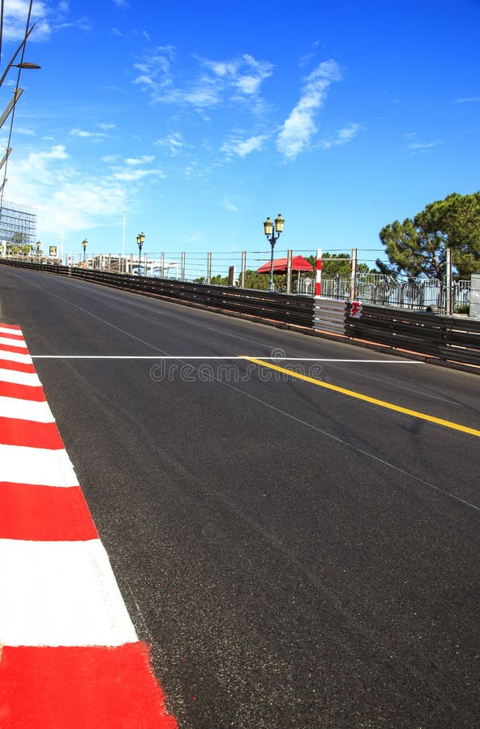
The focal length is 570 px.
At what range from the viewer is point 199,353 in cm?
1035

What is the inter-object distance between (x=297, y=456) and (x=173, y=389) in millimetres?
2765

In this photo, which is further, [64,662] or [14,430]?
[14,430]

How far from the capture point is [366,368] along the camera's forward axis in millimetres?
9773

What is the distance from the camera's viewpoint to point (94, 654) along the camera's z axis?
7.20 feet

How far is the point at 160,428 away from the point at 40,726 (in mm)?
3536

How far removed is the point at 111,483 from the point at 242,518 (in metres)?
1.04

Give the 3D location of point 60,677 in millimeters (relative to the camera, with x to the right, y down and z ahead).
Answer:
(-651, 1137, 2068)

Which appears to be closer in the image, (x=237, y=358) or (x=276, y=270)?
(x=237, y=358)

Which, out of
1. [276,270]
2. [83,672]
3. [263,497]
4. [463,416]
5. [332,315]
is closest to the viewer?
[83,672]

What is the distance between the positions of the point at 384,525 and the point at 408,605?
0.86 meters

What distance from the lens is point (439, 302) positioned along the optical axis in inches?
642

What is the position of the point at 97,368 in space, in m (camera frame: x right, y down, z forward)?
(-2.05, 0.05, 8.22)

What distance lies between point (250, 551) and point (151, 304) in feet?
62.8

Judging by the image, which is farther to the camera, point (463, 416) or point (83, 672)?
point (463, 416)

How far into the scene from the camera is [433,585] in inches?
111

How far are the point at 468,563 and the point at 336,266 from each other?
18.1 metres

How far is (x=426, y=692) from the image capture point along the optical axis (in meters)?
2.06

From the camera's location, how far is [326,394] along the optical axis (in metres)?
7.30

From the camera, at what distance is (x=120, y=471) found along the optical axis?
4180 mm

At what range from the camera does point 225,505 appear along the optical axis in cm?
362

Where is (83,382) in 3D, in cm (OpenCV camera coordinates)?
(-197, 23, 720)

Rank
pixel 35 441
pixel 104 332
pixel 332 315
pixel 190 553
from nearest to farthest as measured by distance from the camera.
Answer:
pixel 190 553, pixel 35 441, pixel 104 332, pixel 332 315
